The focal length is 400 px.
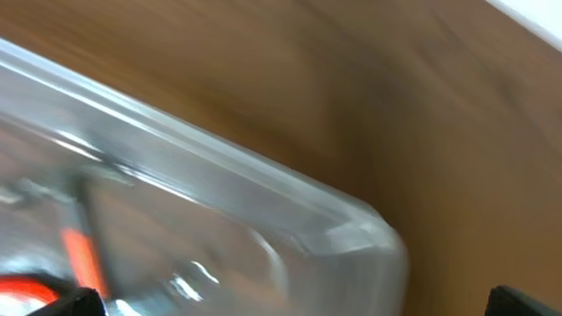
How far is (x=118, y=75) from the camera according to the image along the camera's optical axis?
274mm

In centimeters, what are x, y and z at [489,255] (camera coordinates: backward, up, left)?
(-33.0, -8.2, -17.4)

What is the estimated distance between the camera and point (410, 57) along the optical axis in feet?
1.163

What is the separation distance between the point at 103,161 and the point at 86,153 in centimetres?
1.1

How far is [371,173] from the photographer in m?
0.315

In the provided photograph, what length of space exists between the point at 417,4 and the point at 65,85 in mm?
301

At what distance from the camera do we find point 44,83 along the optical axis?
0.258 m

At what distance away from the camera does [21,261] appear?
231 mm

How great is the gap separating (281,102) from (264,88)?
0.016 metres

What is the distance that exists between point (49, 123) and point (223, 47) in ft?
0.420

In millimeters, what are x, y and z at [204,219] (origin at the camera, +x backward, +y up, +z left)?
(-268, -41, 51)

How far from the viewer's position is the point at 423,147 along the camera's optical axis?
1.102 ft

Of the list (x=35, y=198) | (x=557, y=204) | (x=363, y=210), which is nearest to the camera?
(x=35, y=198)

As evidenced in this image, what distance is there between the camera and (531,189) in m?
0.361

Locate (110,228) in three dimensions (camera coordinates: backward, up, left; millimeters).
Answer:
(-250, -44, 106)

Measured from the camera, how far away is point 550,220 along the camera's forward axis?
14.13 inches

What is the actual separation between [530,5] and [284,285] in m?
0.361

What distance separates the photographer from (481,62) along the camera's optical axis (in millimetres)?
380

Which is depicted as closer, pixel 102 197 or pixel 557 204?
pixel 102 197

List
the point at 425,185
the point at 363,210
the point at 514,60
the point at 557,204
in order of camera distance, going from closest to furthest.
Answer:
the point at 363,210 → the point at 425,185 → the point at 557,204 → the point at 514,60

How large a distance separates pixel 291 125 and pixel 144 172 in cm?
11.0

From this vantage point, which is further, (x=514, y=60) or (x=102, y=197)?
(x=514, y=60)
